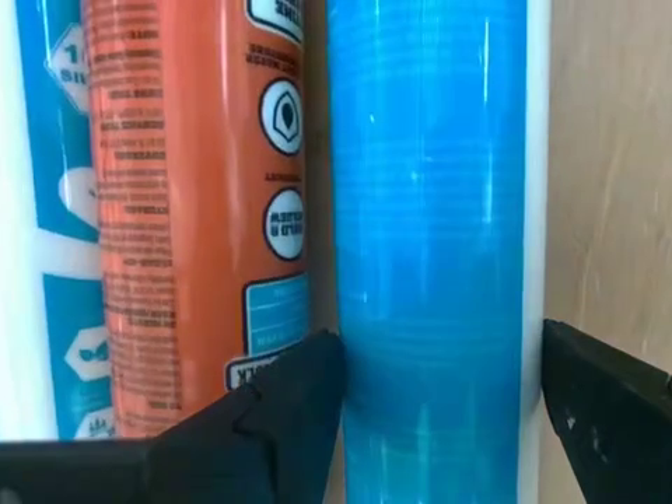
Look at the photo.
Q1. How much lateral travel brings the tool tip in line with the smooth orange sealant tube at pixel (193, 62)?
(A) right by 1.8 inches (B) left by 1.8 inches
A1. (B) left by 1.8 inches

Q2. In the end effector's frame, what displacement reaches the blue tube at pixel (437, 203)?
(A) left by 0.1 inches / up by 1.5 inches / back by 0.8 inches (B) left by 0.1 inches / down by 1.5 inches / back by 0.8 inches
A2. (A) left by 0.1 inches / up by 1.5 inches / back by 0.8 inches

